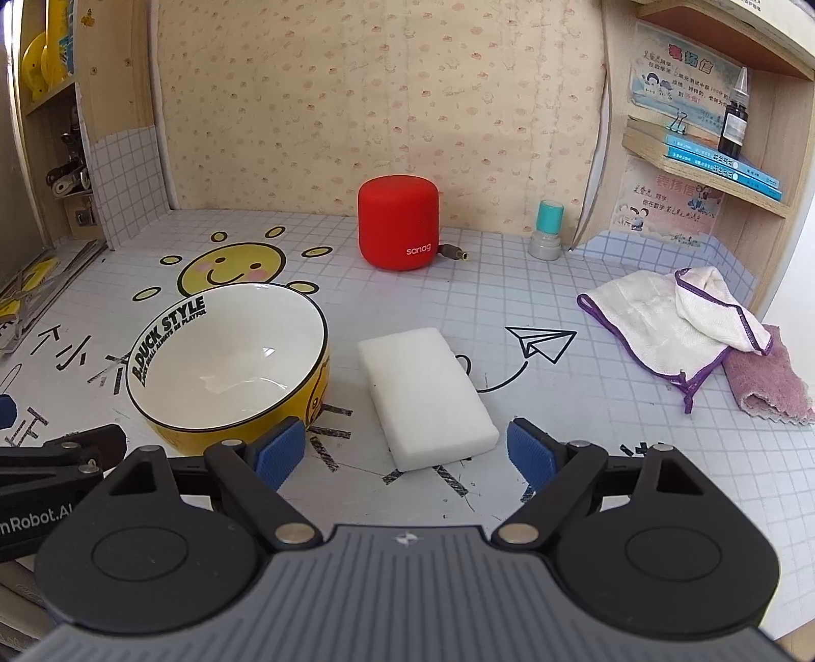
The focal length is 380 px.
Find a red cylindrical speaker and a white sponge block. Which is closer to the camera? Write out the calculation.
Red cylindrical speaker: at (397, 208), depth ≈ 32.3 cm
White sponge block: at (434, 419), depth ≈ 20.9 cm
Depths: 20.9 < 32.3
Answer: white sponge block
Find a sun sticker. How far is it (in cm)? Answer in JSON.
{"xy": [247, 260], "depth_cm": 38.1}
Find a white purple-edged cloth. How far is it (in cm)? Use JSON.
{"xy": [680, 323], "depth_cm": 29.1}
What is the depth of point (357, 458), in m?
0.208
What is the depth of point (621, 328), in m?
0.290
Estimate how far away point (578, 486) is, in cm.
6.9
